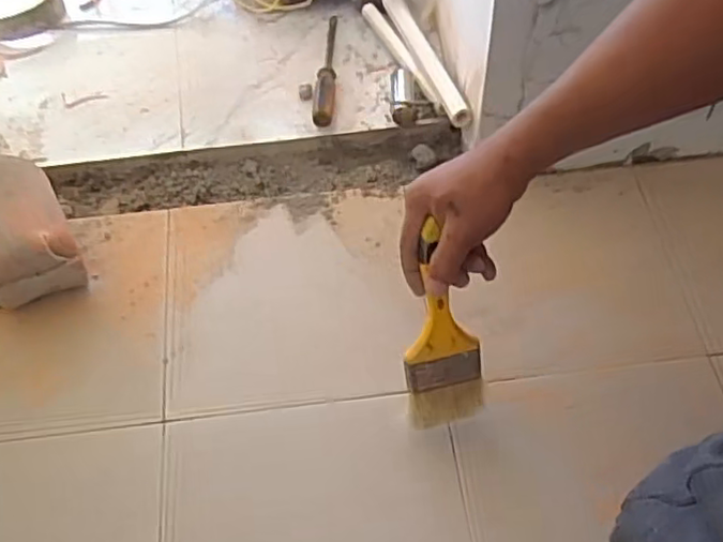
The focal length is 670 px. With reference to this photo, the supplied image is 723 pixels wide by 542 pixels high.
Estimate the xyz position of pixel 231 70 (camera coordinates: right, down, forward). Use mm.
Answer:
(-174, -264, 981)

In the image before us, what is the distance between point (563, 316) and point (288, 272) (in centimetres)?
32.4

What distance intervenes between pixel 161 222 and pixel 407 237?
0.403 metres

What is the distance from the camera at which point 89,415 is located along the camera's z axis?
0.700 metres

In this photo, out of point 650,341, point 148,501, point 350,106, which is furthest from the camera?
point 350,106

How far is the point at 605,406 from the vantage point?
687mm

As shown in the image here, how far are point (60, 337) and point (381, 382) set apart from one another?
14.29 inches

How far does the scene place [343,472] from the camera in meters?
0.666

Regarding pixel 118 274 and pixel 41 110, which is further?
pixel 41 110

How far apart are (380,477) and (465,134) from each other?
44.2 cm

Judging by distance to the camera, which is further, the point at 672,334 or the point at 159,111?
the point at 159,111

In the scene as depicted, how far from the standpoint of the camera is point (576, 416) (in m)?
0.683

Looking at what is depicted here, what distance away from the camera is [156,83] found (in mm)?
975

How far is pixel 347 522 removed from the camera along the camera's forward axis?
63.8 centimetres

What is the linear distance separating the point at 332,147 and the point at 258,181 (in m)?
0.105

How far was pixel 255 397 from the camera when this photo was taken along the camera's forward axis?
0.707m

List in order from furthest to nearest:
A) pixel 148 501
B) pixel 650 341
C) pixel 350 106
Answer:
pixel 350 106
pixel 650 341
pixel 148 501

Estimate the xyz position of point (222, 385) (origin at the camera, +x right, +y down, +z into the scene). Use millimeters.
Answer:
(-150, 125, 715)

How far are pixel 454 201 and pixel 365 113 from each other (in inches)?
16.24

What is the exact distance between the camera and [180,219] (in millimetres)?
863

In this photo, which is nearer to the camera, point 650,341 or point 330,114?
point 650,341

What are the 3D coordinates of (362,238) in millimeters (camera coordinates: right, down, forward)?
(3, -35, 834)

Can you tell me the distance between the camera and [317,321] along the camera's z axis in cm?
77.2
